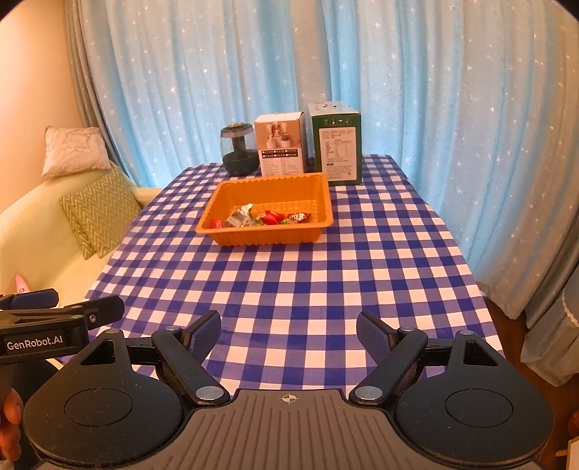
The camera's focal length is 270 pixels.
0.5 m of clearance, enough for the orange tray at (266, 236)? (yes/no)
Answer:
yes
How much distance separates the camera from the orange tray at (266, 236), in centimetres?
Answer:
54.1 cm
